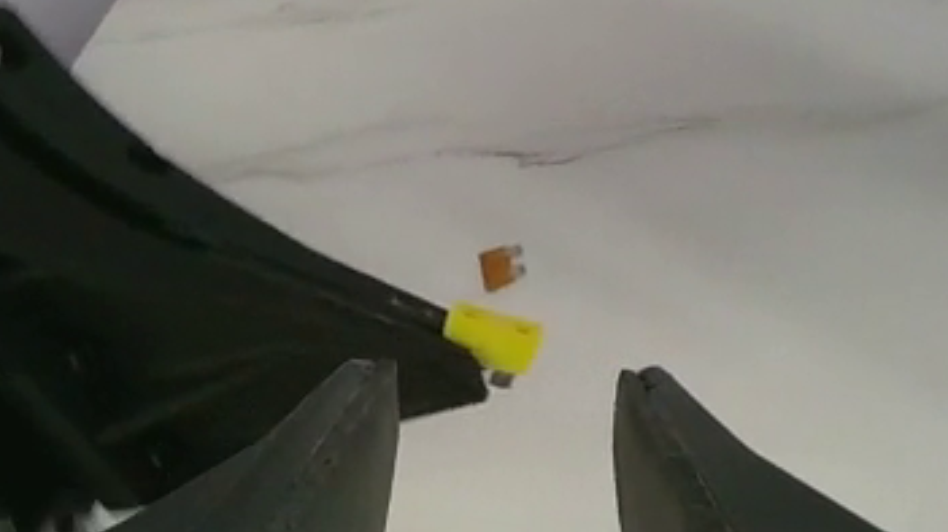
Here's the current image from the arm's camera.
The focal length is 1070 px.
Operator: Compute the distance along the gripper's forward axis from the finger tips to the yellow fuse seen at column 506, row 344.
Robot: 1.7 inches
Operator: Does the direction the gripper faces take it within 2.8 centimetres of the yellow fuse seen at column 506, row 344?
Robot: no
